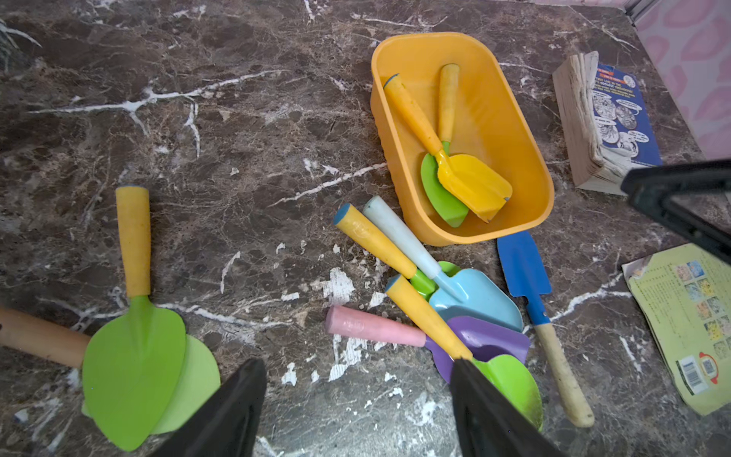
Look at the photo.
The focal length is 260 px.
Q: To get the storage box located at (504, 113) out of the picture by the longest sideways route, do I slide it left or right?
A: Left
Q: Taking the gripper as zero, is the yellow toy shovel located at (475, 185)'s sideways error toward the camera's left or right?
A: Right
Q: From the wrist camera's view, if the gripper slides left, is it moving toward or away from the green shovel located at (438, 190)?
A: Away from
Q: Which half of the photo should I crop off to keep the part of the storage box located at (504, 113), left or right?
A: Left
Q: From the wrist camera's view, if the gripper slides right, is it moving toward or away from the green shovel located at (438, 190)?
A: Toward
